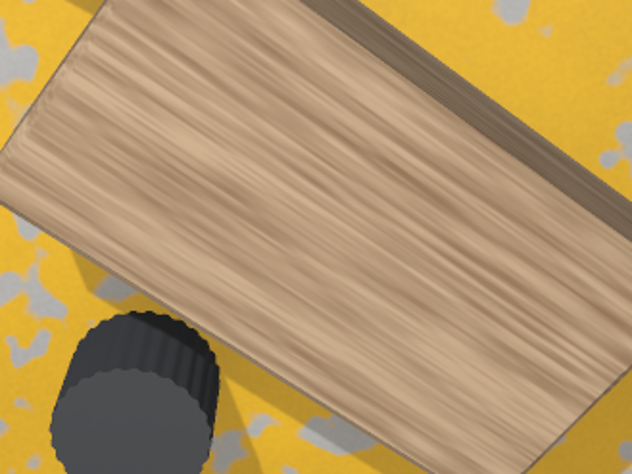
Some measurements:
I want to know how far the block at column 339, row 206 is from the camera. 13.0 cm, roughly.
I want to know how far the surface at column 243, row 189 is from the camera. 12.9 cm, roughly.
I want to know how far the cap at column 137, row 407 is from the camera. 15.0 cm, roughly.
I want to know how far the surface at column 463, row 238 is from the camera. 13.1 cm, roughly.
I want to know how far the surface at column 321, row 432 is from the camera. 16.9 cm, roughly.
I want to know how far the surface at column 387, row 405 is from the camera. 14.1 cm, roughly.
